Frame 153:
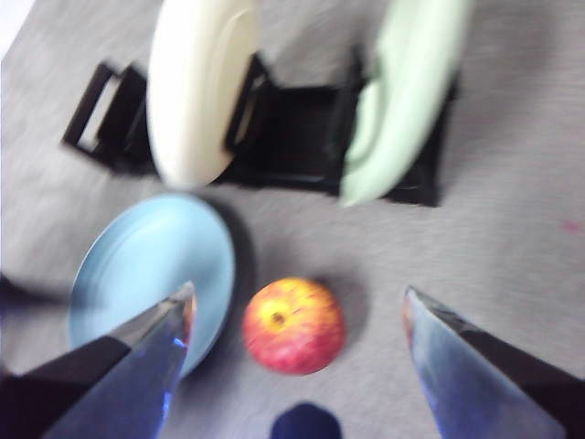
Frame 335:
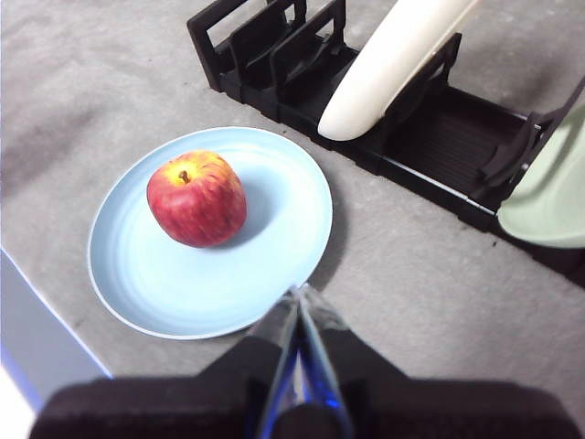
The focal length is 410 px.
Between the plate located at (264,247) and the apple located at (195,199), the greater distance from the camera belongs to the plate.
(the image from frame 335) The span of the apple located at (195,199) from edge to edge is 3 inches.
